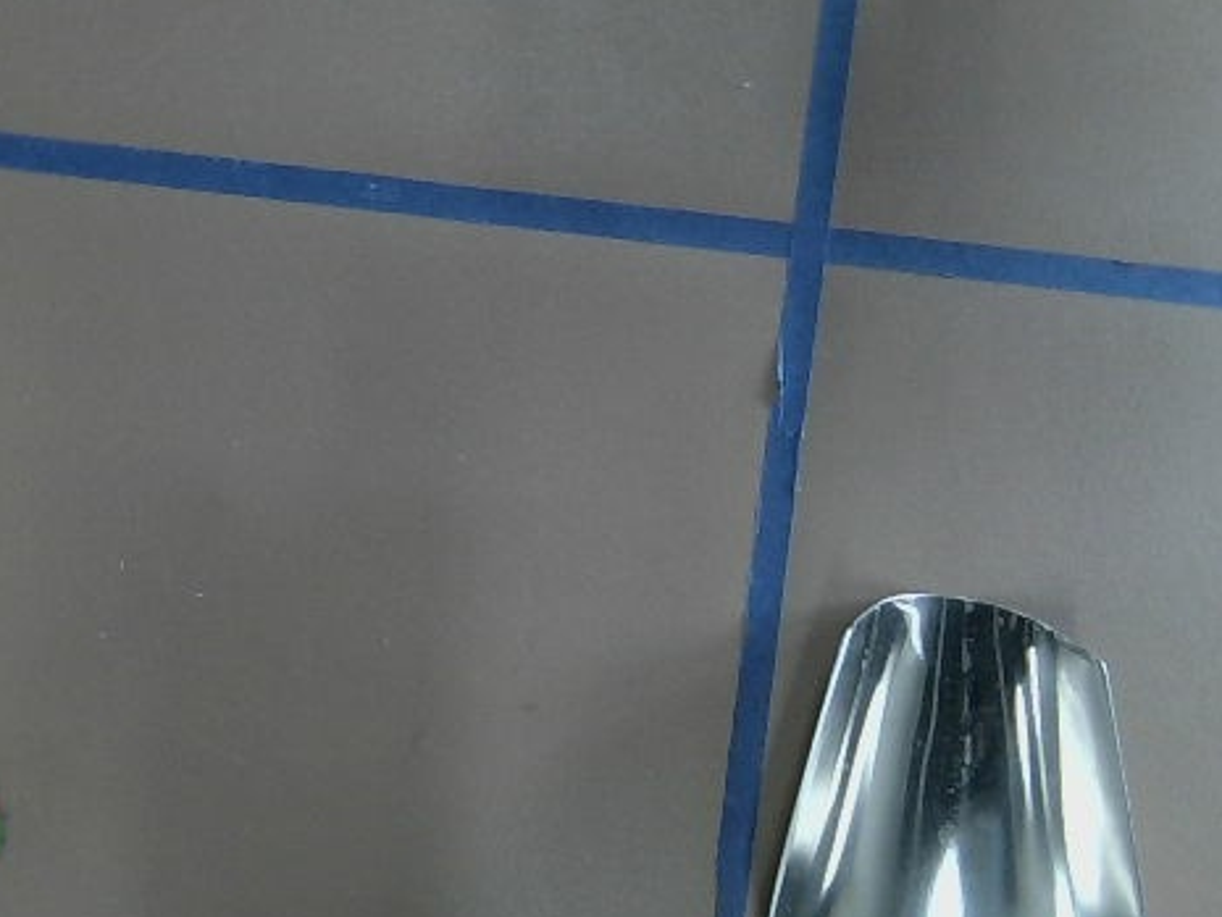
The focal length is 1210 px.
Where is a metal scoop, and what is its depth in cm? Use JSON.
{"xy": [957, 892], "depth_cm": 31.9}
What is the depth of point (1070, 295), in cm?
33.5
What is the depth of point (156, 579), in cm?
33.8
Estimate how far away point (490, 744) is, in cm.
33.8
